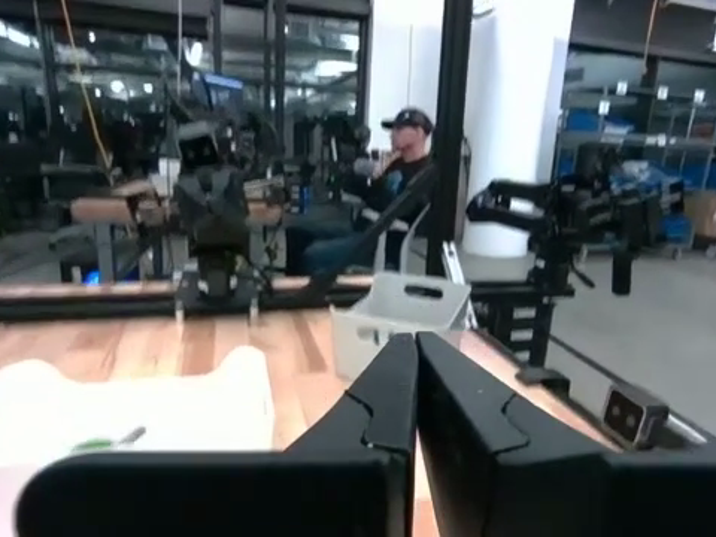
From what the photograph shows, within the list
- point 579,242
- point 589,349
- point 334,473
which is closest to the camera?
point 334,473

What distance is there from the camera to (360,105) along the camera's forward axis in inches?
179.88

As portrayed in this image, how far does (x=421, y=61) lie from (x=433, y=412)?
4.751 meters

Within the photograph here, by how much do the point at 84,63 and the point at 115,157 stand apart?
0.757 m

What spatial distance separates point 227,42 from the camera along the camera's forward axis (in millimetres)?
4098

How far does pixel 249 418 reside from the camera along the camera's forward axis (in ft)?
1.438

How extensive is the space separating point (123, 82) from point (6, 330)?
13.175 ft

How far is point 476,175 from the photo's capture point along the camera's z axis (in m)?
4.632

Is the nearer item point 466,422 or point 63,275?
point 466,422

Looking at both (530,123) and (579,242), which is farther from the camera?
(530,123)

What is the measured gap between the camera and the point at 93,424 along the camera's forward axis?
16.10 inches

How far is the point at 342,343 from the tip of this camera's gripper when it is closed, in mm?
445

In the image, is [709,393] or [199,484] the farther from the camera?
[709,393]

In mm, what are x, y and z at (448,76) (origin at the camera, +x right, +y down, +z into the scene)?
(139, -293, 734)

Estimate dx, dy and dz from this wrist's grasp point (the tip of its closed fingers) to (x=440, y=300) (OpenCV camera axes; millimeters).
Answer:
(102, 25, 564)

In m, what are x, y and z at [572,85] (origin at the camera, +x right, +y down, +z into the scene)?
(2.138, -1.822, 4.726)

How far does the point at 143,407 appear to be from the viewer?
0.416 m

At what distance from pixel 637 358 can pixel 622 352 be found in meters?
0.087

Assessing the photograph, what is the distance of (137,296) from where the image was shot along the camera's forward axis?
760 mm

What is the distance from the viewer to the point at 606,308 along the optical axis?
357.0 cm

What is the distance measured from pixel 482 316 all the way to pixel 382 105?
3967 mm

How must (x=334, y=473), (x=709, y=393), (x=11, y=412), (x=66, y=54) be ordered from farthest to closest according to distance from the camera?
(x=66, y=54), (x=709, y=393), (x=11, y=412), (x=334, y=473)

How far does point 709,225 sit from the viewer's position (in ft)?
17.074

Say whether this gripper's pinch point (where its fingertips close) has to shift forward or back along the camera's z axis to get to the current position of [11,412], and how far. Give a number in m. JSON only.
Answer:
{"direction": "forward", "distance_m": 0.254}

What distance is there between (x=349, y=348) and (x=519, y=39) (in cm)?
457.1

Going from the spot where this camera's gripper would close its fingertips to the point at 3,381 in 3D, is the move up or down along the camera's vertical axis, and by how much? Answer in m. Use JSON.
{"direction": "down", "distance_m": 0.062}

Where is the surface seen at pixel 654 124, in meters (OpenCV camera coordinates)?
(3.107, -1.510, 4.921)
